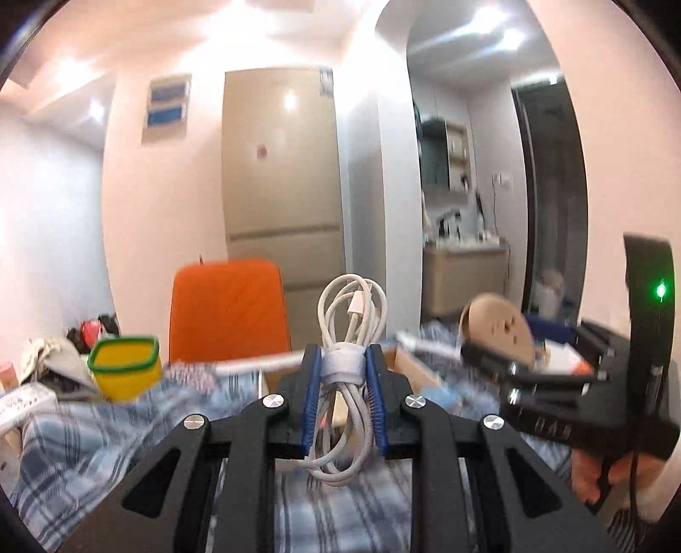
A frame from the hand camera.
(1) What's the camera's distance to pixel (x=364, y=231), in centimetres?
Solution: 155.9cm
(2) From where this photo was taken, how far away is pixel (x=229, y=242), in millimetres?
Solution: 1007mm
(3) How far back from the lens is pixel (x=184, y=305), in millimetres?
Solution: 652mm
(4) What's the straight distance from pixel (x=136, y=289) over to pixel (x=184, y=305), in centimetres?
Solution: 108.4cm
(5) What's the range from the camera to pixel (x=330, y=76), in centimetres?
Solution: 97.5cm
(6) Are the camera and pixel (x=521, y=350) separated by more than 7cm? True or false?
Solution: true
